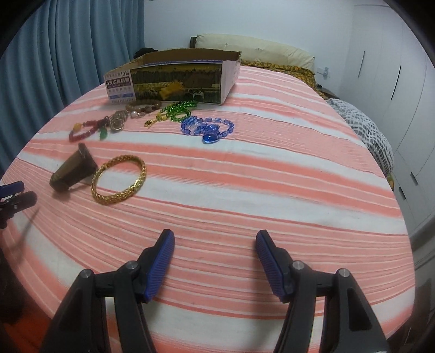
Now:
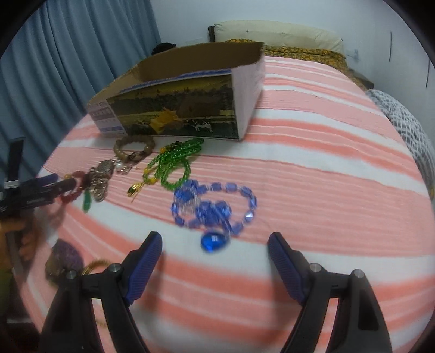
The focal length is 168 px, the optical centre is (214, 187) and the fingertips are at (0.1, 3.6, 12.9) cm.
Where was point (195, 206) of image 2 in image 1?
[197, 126]
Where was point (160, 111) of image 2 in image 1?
[171, 82]
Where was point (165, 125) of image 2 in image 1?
[171, 92]
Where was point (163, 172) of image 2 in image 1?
[172, 114]
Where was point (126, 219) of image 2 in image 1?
[144, 136]
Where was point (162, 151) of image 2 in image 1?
[170, 105]
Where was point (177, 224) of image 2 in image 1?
[185, 134]
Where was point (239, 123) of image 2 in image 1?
[221, 93]
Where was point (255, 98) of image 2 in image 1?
[231, 85]
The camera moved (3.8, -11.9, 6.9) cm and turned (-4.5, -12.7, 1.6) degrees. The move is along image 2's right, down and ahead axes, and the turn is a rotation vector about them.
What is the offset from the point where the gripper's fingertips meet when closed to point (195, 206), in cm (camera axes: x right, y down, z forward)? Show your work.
In image 1: (197, 126)
Lens distortion: small
Corrected for the turn = (197, 126) rotated by (4.5, 12.7, -1.6) degrees = (233, 110)
Parallax in y = 110 - 206 = -96 px
Pixels from centre = 110 - 187 = -77 px
Depth = (focal length · move down - pixels from centre · move ahead) / parallax = (168 · (-11.9) - (-77) · 6.9) / (-96) = (-1999.2 - (-531.3)) / (-96) = -1467.9 / (-96) = 15.3 cm
Right of the camera = (x - centre x) · depth / focal length = (195 - 214) · 15.3 / 168 = -1.7 cm
Down from the camera = (y - centre y) · depth / focal length = (206 - 187) · 15.3 / 168 = 1.7 cm
From the fingertips = (right, down, depth) - fingertips = (-1.7, 1.7, 15.3) - (0.1, 3.6, 12.9) = (-1.8, -1.9, 2.4) cm
Between the fingers? no
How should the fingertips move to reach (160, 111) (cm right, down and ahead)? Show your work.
In image 1: (171, 82)
Lens distortion: too large to triangulate
Estimated depth ≈ 18.1 cm
Right of the camera ≈ -6.6 cm
Down from the camera ≈ -9.3 cm
From the fingertips = (right, down, depth) - fingertips = (-6.6, -9.3, 18.1) - (0.1, 3.6, 12.9) = (-6.7, -12.9, 5.2) cm
Between the fingers? no
